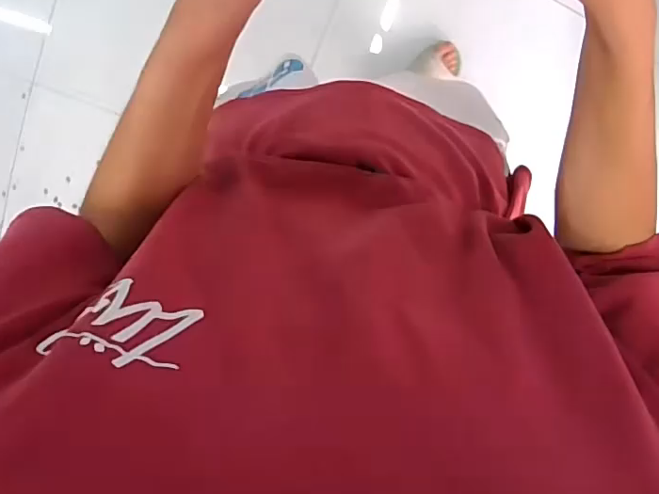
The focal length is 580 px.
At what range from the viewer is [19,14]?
1.529 metres

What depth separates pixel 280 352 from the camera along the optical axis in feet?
0.924

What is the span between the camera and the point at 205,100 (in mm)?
357

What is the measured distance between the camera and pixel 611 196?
15.14 inches

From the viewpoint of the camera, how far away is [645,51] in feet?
0.958

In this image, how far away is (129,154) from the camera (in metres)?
0.365

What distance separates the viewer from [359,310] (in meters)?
0.326

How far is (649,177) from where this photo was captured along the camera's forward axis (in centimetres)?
37.8

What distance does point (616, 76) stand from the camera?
301mm
